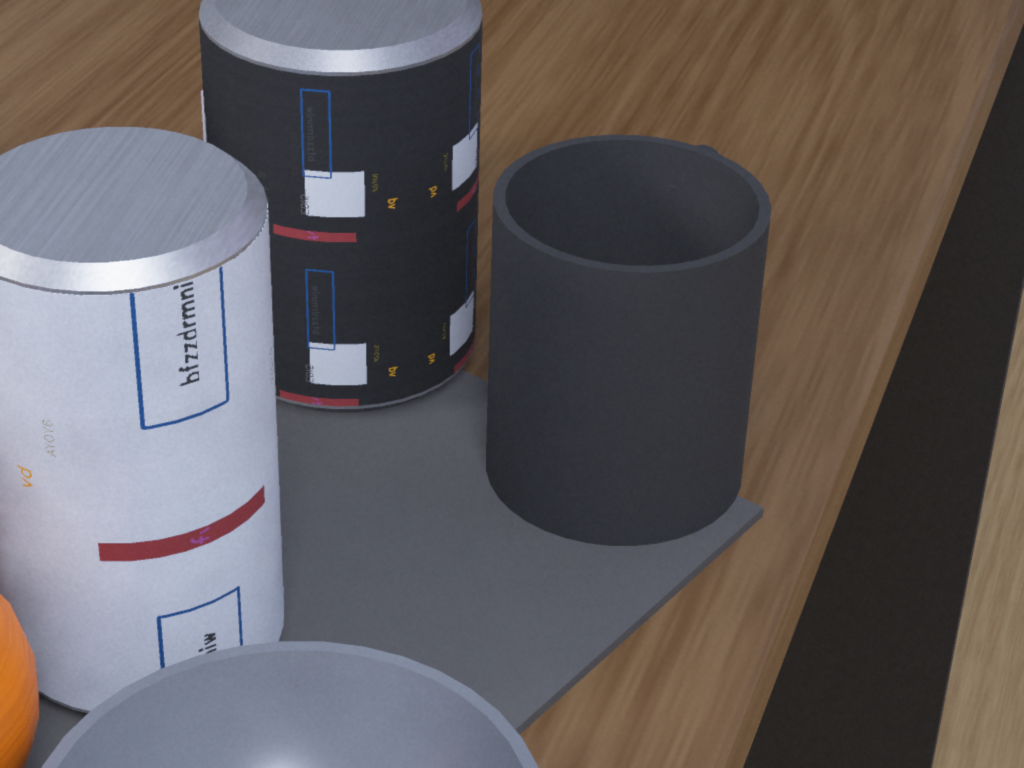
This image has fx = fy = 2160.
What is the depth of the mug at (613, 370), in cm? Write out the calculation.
True span ≈ 10.6 cm
Edge pixels: (594, 543), (639, 135)
Apparent span = √((639 − 594)² + (543 − 135)²) = 410 px
Distance = focal length × true span / apparent span = 2160 × 10.6 / 410 = 55.8 cm
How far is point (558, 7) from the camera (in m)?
0.83
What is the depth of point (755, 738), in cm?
138.1
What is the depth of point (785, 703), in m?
1.36
